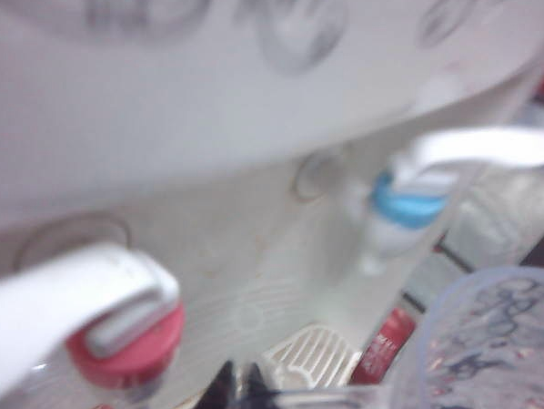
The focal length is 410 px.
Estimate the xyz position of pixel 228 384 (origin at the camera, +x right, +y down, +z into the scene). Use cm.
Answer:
(-0.9, 3.7, 8.5)

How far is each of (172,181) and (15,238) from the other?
0.200 feet

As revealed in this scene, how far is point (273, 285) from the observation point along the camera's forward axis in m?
0.228

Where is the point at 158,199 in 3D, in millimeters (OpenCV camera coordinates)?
(-36, -1, 134)

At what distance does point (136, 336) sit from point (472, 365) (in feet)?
0.333

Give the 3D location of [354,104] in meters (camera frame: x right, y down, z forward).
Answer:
(0.018, -0.022, 0.090)

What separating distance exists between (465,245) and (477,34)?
1.359 ft

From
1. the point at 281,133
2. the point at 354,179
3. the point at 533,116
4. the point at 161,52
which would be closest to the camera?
the point at 161,52

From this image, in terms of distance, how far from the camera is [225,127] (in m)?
0.072

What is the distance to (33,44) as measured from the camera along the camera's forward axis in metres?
0.048

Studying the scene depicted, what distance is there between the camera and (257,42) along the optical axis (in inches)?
2.59

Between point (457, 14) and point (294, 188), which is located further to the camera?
point (294, 188)

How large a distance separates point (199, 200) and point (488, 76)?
0.332 ft

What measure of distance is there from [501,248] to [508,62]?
37.2 cm

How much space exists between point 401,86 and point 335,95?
22 millimetres

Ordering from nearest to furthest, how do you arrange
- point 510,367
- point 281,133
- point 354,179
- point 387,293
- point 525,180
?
point 281,133
point 510,367
point 354,179
point 387,293
point 525,180

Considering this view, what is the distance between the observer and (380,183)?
0.146 meters

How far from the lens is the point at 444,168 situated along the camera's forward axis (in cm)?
13.3

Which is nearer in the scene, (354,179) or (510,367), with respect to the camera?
(510,367)

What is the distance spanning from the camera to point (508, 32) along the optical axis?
0.379ft

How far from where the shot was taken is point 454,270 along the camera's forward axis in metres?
0.481

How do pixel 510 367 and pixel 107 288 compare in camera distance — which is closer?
pixel 107 288

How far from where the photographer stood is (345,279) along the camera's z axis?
0.938ft
